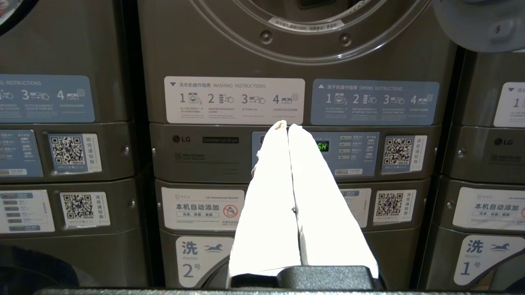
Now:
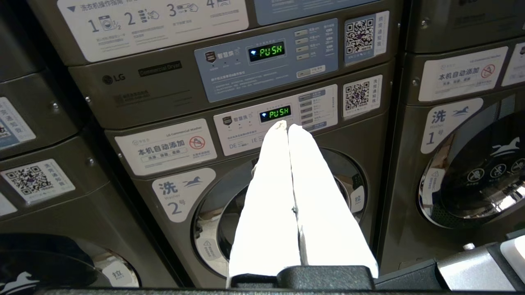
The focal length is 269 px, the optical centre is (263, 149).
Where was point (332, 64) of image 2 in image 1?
[369, 169]
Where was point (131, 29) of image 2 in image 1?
[209, 105]
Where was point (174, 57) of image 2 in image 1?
[235, 134]
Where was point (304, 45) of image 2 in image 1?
[346, 148]
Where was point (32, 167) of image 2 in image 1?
[86, 195]
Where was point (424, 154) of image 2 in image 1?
[458, 285]
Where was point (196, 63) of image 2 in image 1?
[251, 142]
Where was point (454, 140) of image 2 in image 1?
[494, 278]
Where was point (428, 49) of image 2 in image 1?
[464, 177]
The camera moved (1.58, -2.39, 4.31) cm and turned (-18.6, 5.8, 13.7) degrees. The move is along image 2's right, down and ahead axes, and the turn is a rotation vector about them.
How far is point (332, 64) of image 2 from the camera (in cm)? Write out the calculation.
In image 1: (369, 169)
Lens distortion: small
Corrected for the turn = (369, 169) rotated by (18.6, -5.8, -13.7) degrees = (334, 59)
Disparity in y = 59 - 64 = -5 px, too small to triangulate
Depth by eye ≈ 55.8 cm
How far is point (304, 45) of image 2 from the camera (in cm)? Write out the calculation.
In image 1: (346, 148)
Lens distortion: small
Corrected for the turn = (346, 148) rotated by (18.6, -5.8, -13.7) degrees = (308, 42)
Disparity in x = 308 - 304 = 4 px, too small to triangulate
Depth by eye ≈ 52.0 cm
